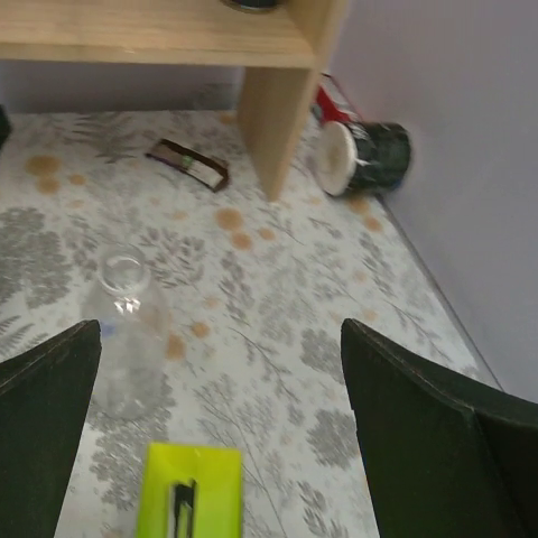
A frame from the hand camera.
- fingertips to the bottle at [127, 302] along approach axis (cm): 8.7
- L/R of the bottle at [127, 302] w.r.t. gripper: left
